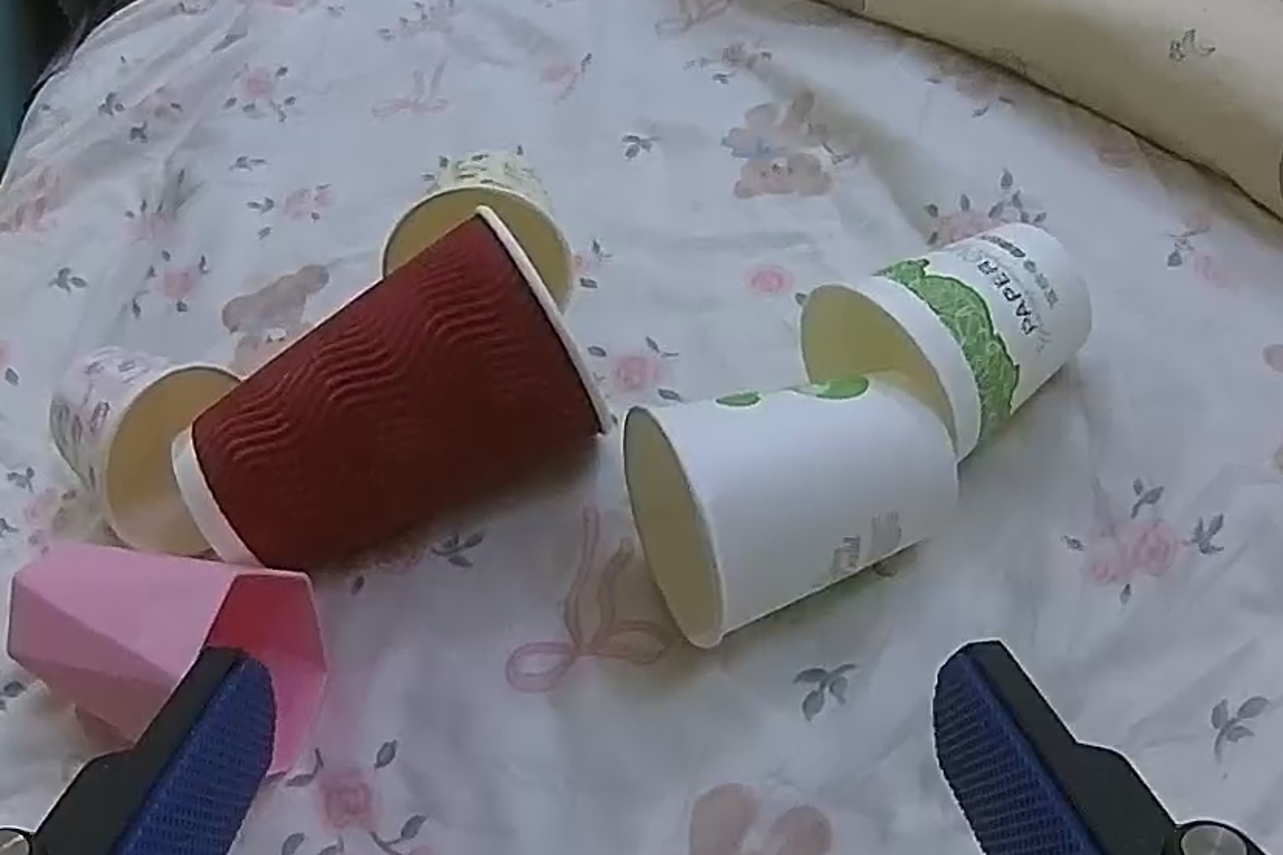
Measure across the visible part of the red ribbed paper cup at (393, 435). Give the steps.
True size ≈ 7.0 cm
Opposite edges: (318, 327), (445, 510)
Apparent size = √((445 − 318)² + (510 − 327)²) = 223 px
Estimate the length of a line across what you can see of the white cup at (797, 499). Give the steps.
True size ≈ 5.6 cm
Opposite edges: (751, 392), (833, 581)
Apparent size = √((833 − 751)² + (581 − 392)²) = 206 px
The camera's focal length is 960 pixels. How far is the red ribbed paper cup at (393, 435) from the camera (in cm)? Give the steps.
Distance = focal length × true size / apparent size = 960 × 7.0 / 223 = 30.1 cm
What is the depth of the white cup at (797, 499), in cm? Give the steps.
Distance = focal length × true size / apparent size = 960 × 5.6 / 206 = 26.1 cm
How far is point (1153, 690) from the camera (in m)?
0.233
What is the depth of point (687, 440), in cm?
24.2
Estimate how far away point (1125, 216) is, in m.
0.348
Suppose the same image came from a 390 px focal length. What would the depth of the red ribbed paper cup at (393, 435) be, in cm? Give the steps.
Distance = focal length × true size / apparent size = 390 × 7.0 / 223 = 12.2 cm
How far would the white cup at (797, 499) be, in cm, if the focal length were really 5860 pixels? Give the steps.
Distance = focal length × true size / apparent size = 5860 × 5.6 / 206 = 159.3 cm
